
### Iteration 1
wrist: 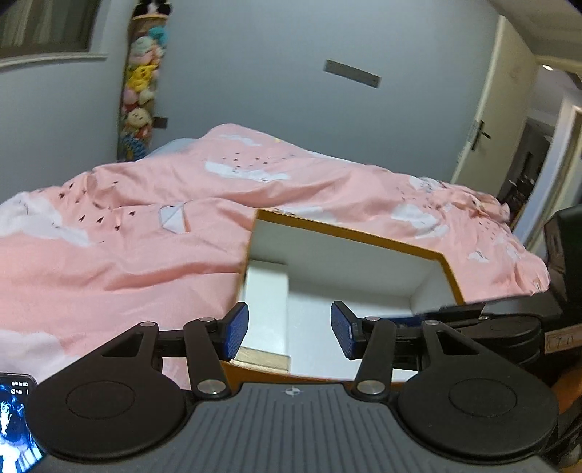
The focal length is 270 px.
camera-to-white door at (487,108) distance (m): 1.53
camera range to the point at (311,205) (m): 0.62
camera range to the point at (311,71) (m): 1.68
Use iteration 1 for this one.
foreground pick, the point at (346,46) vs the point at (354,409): point at (354,409)

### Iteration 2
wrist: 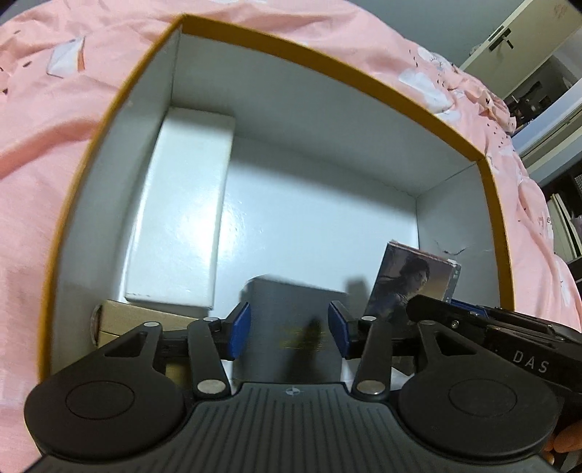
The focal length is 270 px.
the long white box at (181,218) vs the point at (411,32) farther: point at (411,32)
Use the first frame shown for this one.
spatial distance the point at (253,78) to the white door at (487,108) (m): 1.83
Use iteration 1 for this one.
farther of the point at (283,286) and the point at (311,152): point at (311,152)
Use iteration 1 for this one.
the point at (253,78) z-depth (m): 1.68
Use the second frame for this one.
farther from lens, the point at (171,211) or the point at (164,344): point at (171,211)
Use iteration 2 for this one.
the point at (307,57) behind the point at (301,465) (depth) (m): 0.12
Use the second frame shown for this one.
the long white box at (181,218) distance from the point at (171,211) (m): 0.01
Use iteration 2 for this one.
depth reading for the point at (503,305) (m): 0.19
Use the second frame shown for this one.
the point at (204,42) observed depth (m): 0.14
